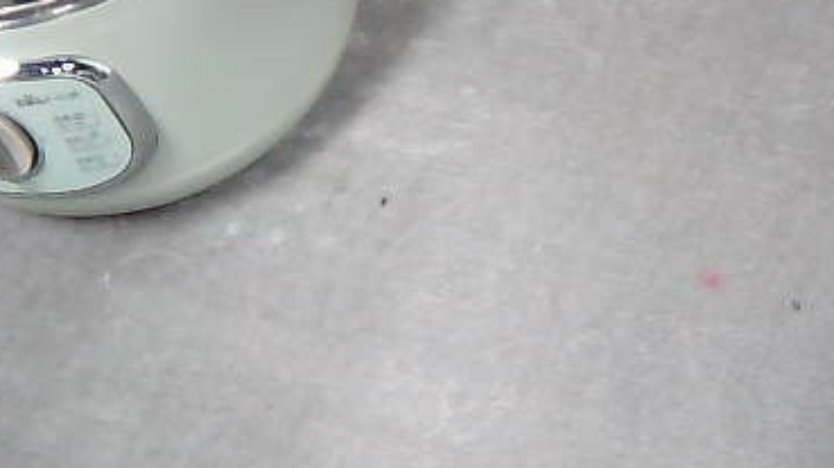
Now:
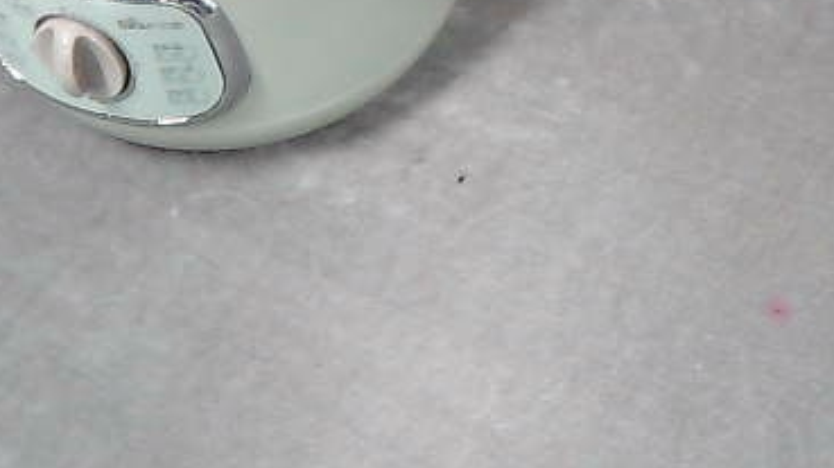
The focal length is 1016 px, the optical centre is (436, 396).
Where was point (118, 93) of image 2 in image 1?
[28, 170]
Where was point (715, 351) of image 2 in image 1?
[657, 331]
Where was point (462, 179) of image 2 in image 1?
[385, 202]
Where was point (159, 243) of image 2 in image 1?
[95, 311]
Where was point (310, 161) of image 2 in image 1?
[234, 207]
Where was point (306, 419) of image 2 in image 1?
[265, 462]
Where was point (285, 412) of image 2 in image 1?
[244, 459]
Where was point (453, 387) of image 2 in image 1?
[405, 408]
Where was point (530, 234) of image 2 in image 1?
[459, 244]
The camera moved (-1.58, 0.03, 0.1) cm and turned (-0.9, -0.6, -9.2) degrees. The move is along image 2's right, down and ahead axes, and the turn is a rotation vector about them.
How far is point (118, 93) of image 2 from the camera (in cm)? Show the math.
Match in image 1: (28, 170)
Lens distortion: small
Corrected for the turn = (28, 170) rotated by (0.9, 0.6, 9.2) degrees = (81, 93)
Disparity in x = 81 − 118 = -37 px
Pixels from centre = 81 − 436 = -355 px
Depth = (focal length × move right − pixels from centre × move ahead) / disparity = (1016 × (-1.58) − (-355) × 0.1) / (-37) = (-1605.28 − (-35.5)) / (-37) = -1569.78 / (-37) = 42.4 cm
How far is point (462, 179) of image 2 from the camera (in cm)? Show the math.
Match in image 1: (385, 202)
Lens distortion: small
Corrected for the turn = (385, 202) rotated by (0.9, 0.6, 9.2) degrees = (429, 181)
Disparity in x = 429 − 462 = -33 px
Pixels from centre = 429 − 436 = -7 px
Depth = (focal length × move right − pixels from centre × move ahead) / disparity = (1016 × (-1.58) − (-7) × 0.1) / (-33) = (-1605.28 − (-0.7)) / (-33) = -1604.58 / (-33) = 48.6 cm
